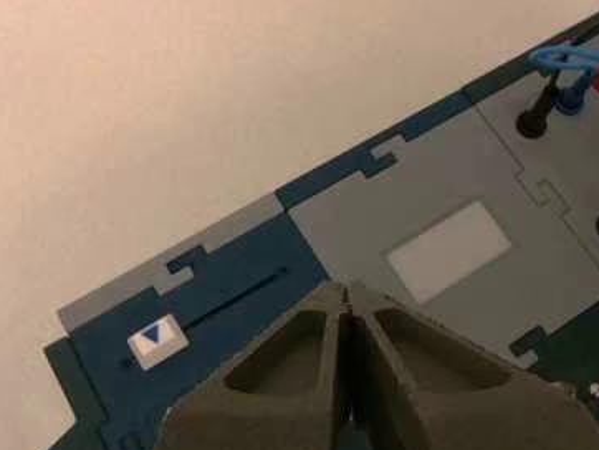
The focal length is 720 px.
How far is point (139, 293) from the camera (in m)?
0.281
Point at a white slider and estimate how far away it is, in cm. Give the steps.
Pixel: (158, 341)
Edges: (134, 355), (180, 328)
Span in the image = √((180 − 134)² + (355 − 328)²) = 53 px
Physical span ≈ 1.9 cm
Distance = focal length × physical span / span in the image = 720 × 1.9 / 53 = 25.8 cm
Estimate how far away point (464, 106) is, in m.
0.322
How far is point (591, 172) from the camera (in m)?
0.311
